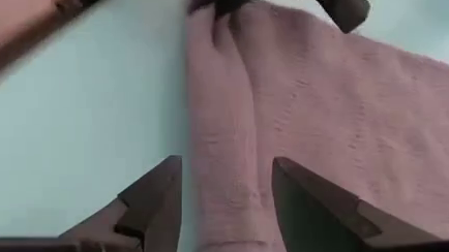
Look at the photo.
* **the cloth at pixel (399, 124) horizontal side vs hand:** right
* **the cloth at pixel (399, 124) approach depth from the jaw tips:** 19.5 cm
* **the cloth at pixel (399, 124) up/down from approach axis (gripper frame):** 6.4 cm down
